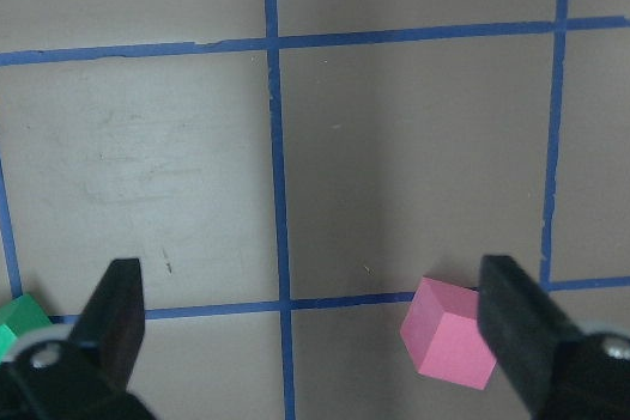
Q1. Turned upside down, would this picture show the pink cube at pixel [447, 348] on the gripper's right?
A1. no

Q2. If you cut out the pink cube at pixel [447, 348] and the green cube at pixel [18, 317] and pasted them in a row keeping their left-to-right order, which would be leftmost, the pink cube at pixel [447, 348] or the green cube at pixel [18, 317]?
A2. the green cube

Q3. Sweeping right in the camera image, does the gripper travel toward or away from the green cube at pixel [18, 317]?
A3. away from

